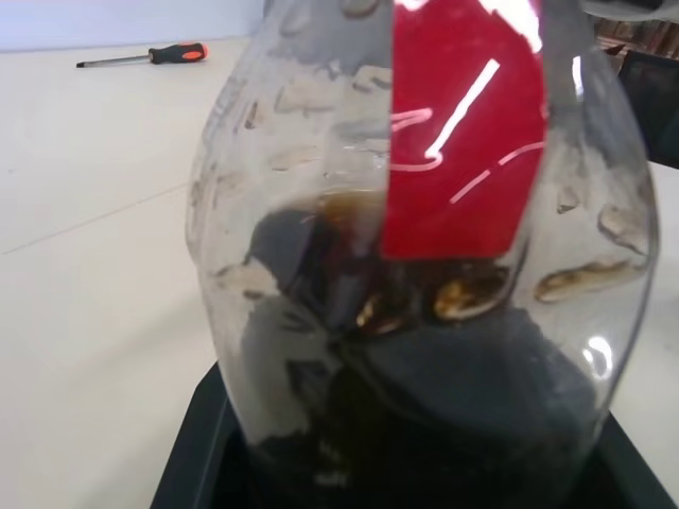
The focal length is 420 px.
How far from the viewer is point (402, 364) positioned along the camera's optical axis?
0.081 m

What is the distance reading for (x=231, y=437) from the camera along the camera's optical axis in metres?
0.074

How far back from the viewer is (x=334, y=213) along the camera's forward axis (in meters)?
0.125

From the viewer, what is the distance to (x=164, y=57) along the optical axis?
1.877ft

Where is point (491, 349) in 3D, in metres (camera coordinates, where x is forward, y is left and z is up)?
(0.090, -0.032, -0.019)

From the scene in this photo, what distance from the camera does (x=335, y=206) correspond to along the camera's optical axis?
0.423ft

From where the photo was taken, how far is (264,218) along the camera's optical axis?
0.193 metres

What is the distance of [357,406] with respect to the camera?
7.2 cm

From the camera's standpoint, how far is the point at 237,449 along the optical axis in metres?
0.073
